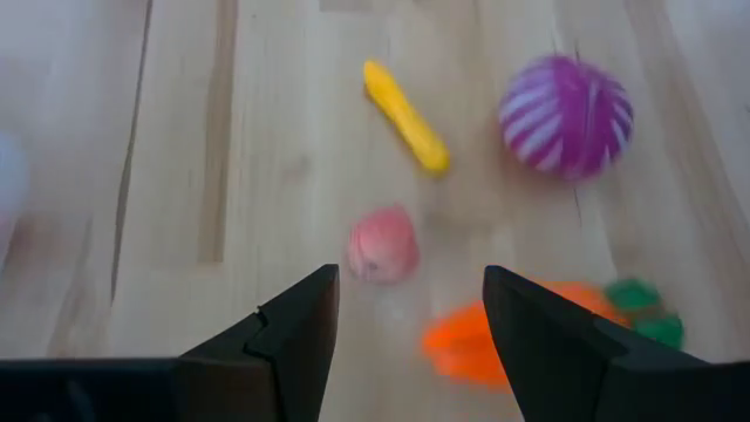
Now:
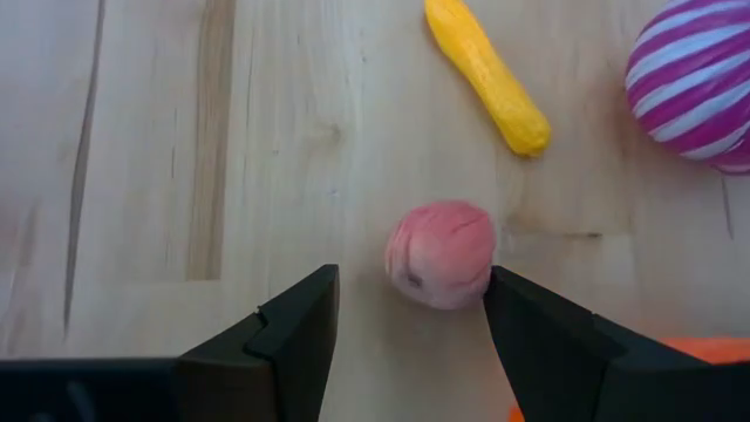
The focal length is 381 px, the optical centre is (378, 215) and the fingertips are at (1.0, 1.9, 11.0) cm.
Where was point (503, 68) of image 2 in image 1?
[415, 114]
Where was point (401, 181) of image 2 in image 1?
[350, 193]
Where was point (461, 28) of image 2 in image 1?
[386, 88]
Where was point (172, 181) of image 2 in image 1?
[190, 192]
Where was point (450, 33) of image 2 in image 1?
[379, 91]
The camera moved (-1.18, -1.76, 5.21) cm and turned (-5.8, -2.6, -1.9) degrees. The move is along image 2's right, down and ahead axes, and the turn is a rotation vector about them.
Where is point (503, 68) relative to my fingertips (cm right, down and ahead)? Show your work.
Same point in image 1: (415, 114)
Lens distortion: small
Without the rotation = (415, 114) rotated by (5.8, 2.6, 1.9) degrees = (438, 72)
Shift in x = 438 - 503 = -65 px
Pixels from centre = 438 - 378 = 60 px
Depth = (focal length * move right - pixels from centre * move ahead) / shift = (381 * (-1.18) - 60 * 5.21) / (-65) = (-449.58 - 312.6) / (-65) = -762.18 / (-65) = 11.7 cm
Right of the camera = (x - centre x) * depth / focal length = (503 - 378) * 11.7 / 381 = 3.8 cm
Down from the camera = (y - centre y) * depth / focal length = (68 - 215) * 11.7 / 381 = -4.5 cm
From the fingertips = (right, down, depth) - fingertips = (3.8, -4.5, 11.7) - (1.0, 1.9, 11.0) = (2.8, -6.4, 0.7) cm
Is that point where the fingertips would close? no
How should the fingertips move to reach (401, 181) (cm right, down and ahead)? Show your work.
Same point in image 1: (350, 193)
Lens distortion: small
Without the rotation = (350, 193) rotated by (5.8, 2.6, 1.9) degrees = (369, 153)
Shift in x = 369 - 401 = -32 px
Pixels from centre = 369 - 378 = -9 px
Depth = (focal length * move right - pixels from centre * move ahead) / shift = (381 * (-1.18) - (-9) * 5.21) / (-32) = (-449.58 - (-46.89)) / (-32) = -402.69 / (-32) = 12.6 cm
Right of the camera = (x - centre x) * depth / focal length = (401 - 378) * 12.6 / 381 = 0.8 cm
Down from the camera = (y - centre y) * depth / focal length = (181 - 215) * 12.6 / 381 = -1.1 cm
From the fingertips = (right, down, depth) - fingertips = (0.8, -1.1, 12.6) - (1.0, 1.9, 11.0) = (-0.2, -3.0, 1.6) cm
Is that point where the fingertips would close? no
